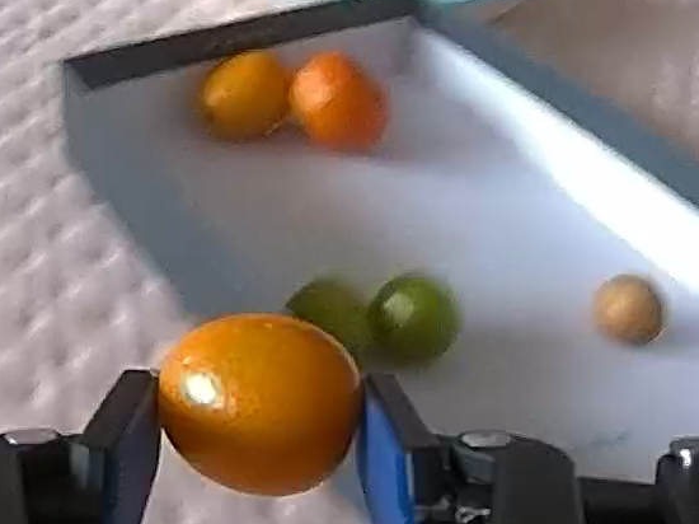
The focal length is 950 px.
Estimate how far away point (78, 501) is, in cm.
10.7
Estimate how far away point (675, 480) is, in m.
0.092
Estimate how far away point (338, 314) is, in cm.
26.4
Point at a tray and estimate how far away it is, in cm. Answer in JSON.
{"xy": [505, 182], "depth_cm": 36.8}
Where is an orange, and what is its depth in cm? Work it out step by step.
Pixel: (258, 399)
Edge pixels: (259, 314), (259, 495)
Apparent span = 495 - 314 = 181 px
Real span: about 2.8 cm
Depth = focal length * real span / apparent span = 950 * 2.8 / 181 = 14.7 cm
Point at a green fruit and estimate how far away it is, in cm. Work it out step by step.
Pixel: (413, 314)
Edge pixels: (404, 274), (426, 363)
Apparent span = sqrt((426 - 404)^2 + (363 - 274)^2) = 92 px
Real span: about 2.7 cm
Depth = focal length * real span / apparent span = 950 * 2.7 / 92 = 27.9 cm
